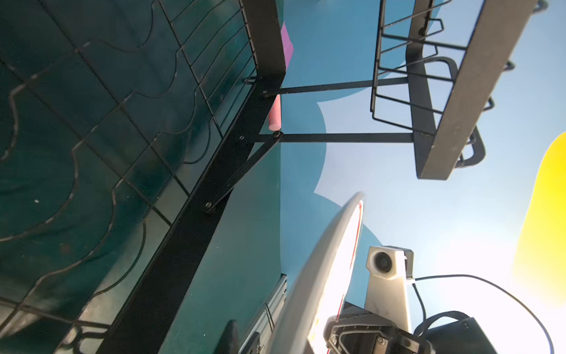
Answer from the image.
Operator: Compute the depth of the surface at x=41, y=30 in camera coordinates.
Robot: 13.2 centimeters
Operator: Please report the distance between the lens and the surface at x=313, y=231.
Robot: 64.2 centimeters
Operator: the depth at the surface at x=89, y=292?
Robot: 15.7 centimeters
